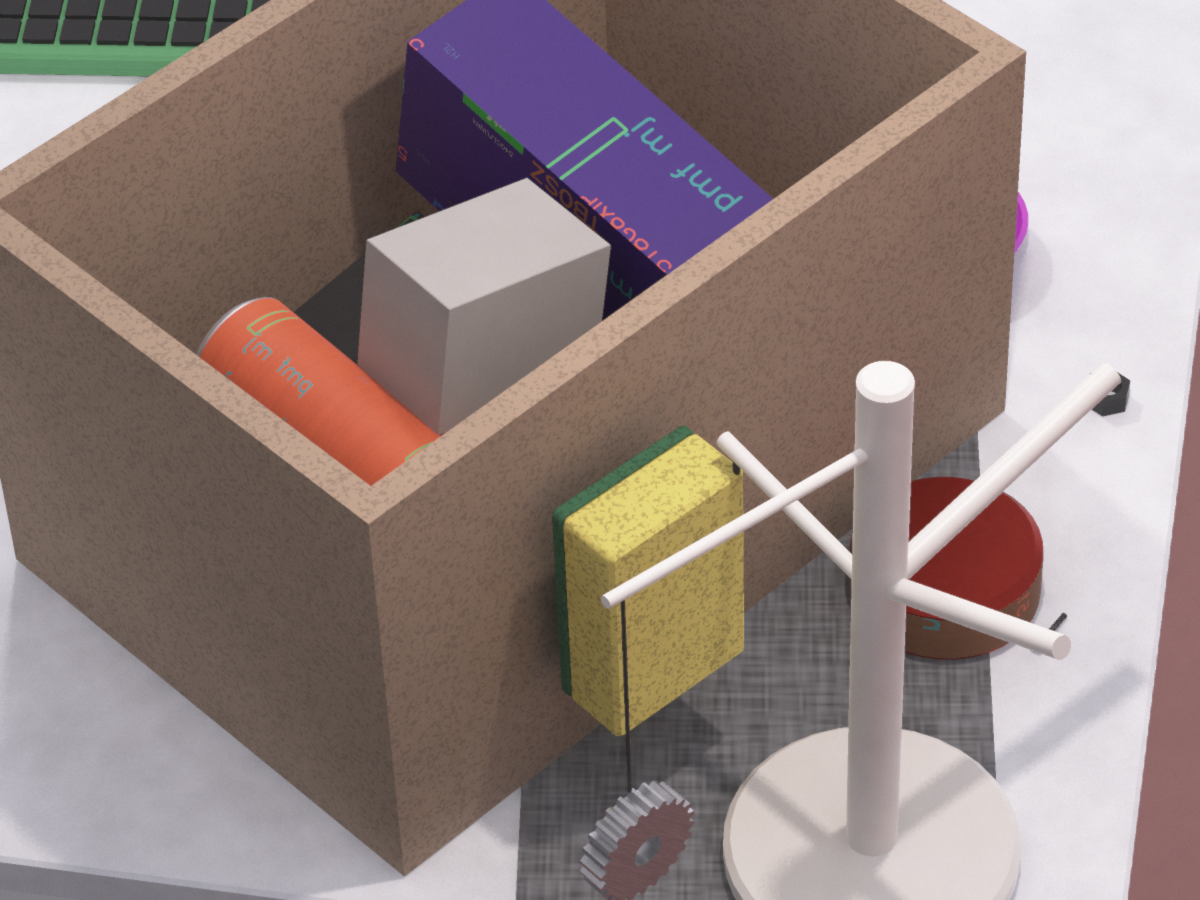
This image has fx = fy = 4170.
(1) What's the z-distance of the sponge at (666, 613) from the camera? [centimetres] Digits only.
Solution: 170
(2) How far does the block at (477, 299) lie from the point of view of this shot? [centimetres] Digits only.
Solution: 169
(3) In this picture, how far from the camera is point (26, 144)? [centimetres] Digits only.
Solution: 208
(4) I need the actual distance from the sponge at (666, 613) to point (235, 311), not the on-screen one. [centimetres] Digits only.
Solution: 23
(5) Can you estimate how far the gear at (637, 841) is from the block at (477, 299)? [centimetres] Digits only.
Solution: 24
